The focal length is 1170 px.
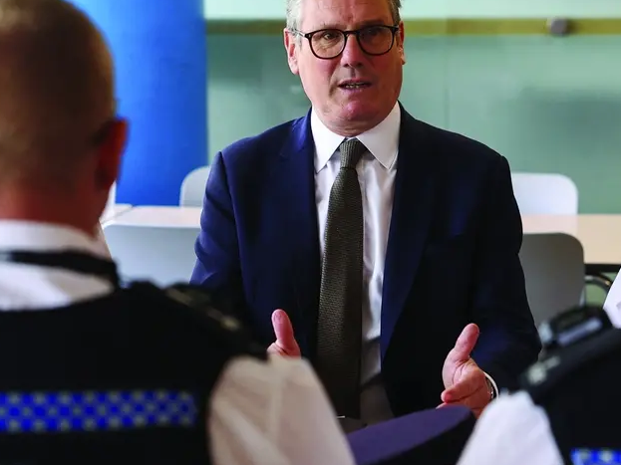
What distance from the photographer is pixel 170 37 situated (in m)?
4.72

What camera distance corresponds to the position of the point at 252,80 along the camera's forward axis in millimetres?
5485

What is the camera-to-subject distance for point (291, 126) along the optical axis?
2.28 m

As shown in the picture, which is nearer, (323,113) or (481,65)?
(323,113)

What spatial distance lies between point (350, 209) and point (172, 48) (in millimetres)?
2760

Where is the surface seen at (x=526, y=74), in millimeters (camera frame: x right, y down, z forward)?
(1002, -735, 5389)

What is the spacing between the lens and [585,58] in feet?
17.5

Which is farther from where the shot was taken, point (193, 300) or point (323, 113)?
point (323, 113)

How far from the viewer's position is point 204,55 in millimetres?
4902

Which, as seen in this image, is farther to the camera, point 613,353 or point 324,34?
point 324,34

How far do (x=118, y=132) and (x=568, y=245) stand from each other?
5.69ft

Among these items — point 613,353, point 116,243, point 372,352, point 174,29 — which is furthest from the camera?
point 174,29

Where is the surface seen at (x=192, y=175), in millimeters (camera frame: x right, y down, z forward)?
(-404, -196, 4087)

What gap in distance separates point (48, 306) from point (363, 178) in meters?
1.19

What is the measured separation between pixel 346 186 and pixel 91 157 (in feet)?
3.52

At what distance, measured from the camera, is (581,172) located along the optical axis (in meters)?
5.45

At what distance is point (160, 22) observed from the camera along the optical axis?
4692 millimetres

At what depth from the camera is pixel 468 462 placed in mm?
1115

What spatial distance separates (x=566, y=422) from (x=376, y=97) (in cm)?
117

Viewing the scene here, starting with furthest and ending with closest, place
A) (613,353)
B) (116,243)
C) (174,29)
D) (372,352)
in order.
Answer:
(174,29) → (116,243) → (372,352) → (613,353)

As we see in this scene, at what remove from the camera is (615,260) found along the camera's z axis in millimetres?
3043

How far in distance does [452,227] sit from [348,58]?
0.36m

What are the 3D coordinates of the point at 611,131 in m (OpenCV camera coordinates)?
(1.40, -0.47, 5.37)
